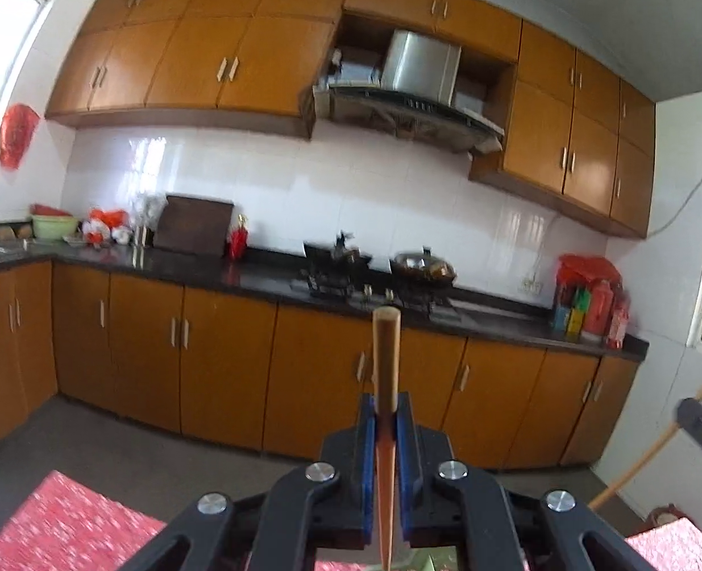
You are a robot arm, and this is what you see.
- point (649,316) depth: 1.4 metres
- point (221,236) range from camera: 1.7 metres
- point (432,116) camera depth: 1.3 metres
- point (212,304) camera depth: 1.2 metres
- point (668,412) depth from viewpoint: 1.1 metres
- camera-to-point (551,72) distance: 1.4 metres
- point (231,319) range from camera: 1.3 metres
